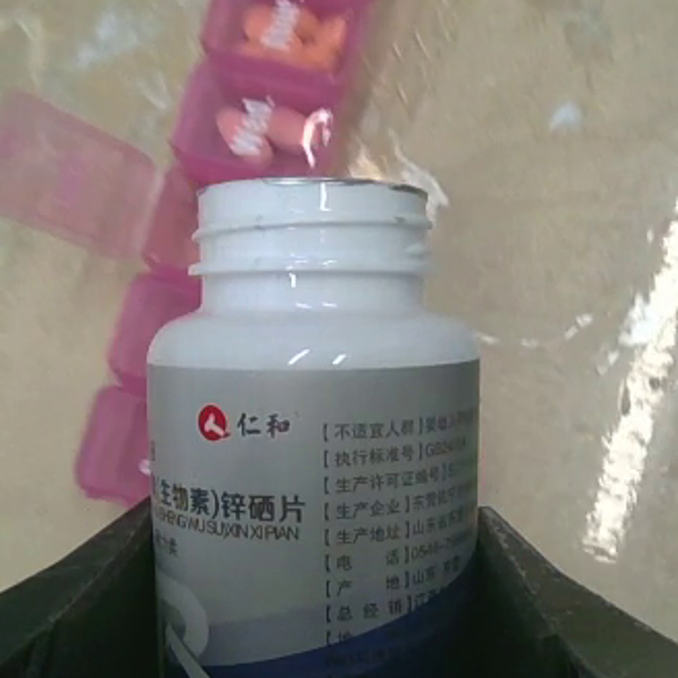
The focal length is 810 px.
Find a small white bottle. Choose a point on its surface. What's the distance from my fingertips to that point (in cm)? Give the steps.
Where the fingertips would meet: pixel (322, 518), depth ≈ 14.8 cm
Small white bottle: pixel (315, 399), depth ≈ 10.3 cm
Ahead = object depth - fingertip depth = 10.3 - 14.8 = -4.5 cm
Right of the fingertips ≈ 0.2 cm
Down from the fingertips ≈ -2.2 cm
Straight-line distance = sqrt(ahead^2 + right^2 + down^2) = sqrt((-4.5)^2 + 0.2^2 + (-2.2)^2) = 5.0 cm
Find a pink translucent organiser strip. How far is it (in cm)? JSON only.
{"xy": [263, 108], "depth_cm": 20.3}
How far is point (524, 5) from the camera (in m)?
0.23
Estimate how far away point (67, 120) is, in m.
0.23
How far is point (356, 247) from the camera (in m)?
0.11
